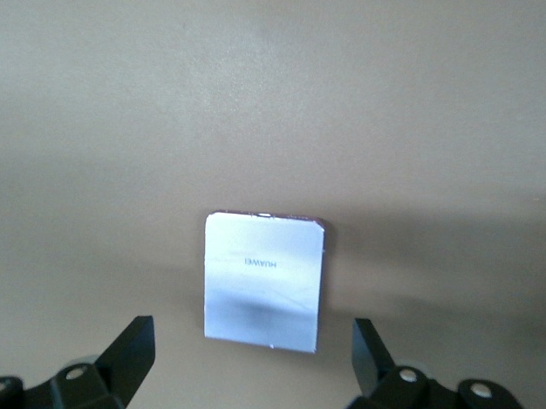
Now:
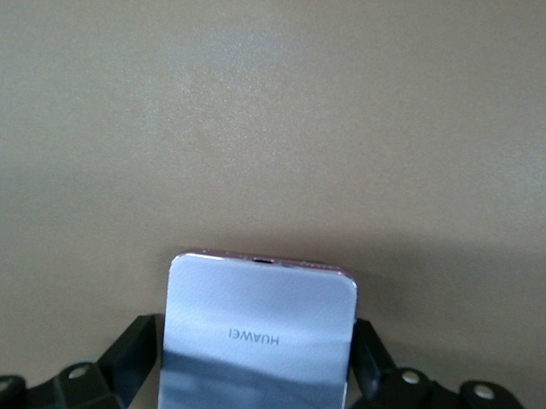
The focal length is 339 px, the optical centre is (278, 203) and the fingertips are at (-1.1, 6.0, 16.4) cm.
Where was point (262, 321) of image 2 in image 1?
[265, 253]
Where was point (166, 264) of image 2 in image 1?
[203, 221]
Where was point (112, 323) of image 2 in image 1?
[170, 260]
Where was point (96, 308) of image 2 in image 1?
[160, 251]
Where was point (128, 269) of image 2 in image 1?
[178, 225]
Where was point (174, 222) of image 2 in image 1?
[205, 193]
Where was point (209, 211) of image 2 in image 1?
[229, 185]
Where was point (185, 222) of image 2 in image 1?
[213, 193]
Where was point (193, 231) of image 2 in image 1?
[219, 198]
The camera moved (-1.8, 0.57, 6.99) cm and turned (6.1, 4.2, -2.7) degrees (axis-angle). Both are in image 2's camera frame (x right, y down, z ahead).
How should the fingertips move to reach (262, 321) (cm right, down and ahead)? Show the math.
Same point in image 1: (265, 253)
Lens distortion: small
Without the rotation = (265, 253) rotated by (-6.1, -4.2, 2.7) degrees = (236, 290)
Parallax in y = 290 - 321 = -31 px
Pixels from centre = 290 - 203 = 87 px
Depth = (focal length * move down - pixels from centre * move ahead) / parallax = (339 * 0.57 - 87 * 6.99) / (-31) = (193.23 - 608.13) / (-31) = -414.9 / (-31) = 13.4 cm
Right of the camera = (x - centre x) * depth / focal length = (262 - 278) * 13.4 / 339 = -0.6 cm
Down from the camera = (y - centre y) * depth / focal length = (321 - 203) * 13.4 / 339 = 4.7 cm
Offset = (right, down, depth) - fingertips = (-0.6, 4.7, 13.4) - (-1.1, 6.0, 16.4) = (0.5, -1.3, -3.0) cm
Between the fingers? maybe
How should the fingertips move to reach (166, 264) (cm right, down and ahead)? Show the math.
Same point in image 1: (203, 221)
Lens distortion: small, but there's too little parallax to triangulate reliably
Estimated depth: about 14.7 cm
Right of the camera = (x - centre x) * depth / focal length = (166 - 278) * 14.7 / 339 = -4.9 cm
Down from the camera = (y - centre y) * depth / focal length = (264 - 203) * 14.7 / 339 = 2.6 cm
Offset = (right, down, depth) - fingertips = (-4.9, 2.6, 14.7) - (-1.1, 6.0, 16.4) = (-3.8, -3.4, -1.7) cm
Between the fingers? no
